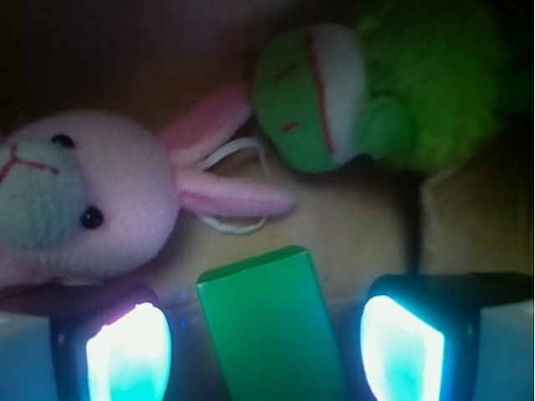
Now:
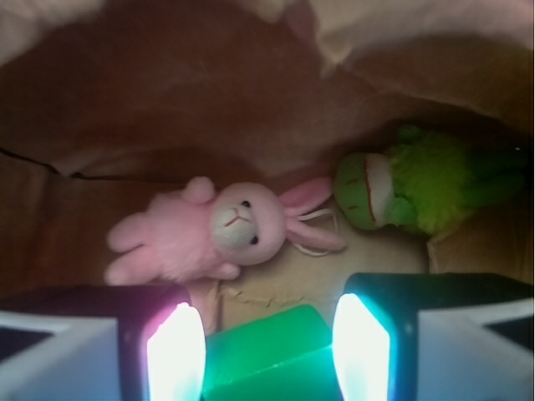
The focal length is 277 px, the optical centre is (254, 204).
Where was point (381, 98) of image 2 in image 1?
out of view
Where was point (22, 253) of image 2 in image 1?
out of view
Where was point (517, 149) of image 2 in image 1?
out of view
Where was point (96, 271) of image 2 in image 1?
out of view
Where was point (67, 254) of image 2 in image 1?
out of view
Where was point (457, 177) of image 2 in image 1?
[491, 51]
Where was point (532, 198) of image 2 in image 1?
out of view
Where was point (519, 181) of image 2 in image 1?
out of view
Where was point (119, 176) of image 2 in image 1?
out of view
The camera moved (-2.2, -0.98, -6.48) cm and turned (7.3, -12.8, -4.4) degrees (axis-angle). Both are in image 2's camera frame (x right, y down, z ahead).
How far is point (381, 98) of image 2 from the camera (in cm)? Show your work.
Same point in image 1: out of view, so can't triangulate
Depth by eye: about 11.0 cm
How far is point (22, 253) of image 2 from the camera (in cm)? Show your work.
Same point in image 1: out of view, so can't triangulate
Depth by eye: about 13.5 cm
